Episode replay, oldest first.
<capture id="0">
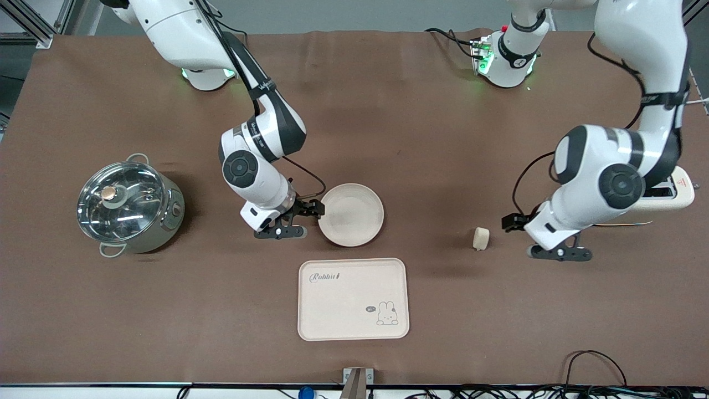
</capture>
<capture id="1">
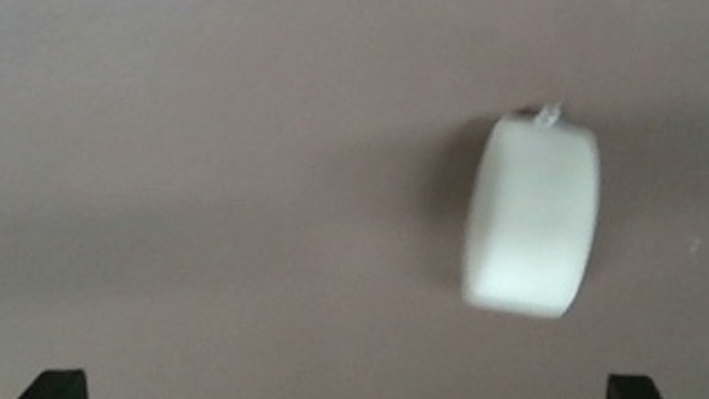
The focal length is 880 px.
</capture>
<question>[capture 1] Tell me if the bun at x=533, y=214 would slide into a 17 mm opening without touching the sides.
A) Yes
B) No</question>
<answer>B)</answer>
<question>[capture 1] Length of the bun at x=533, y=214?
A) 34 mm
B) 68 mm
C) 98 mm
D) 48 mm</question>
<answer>B)</answer>
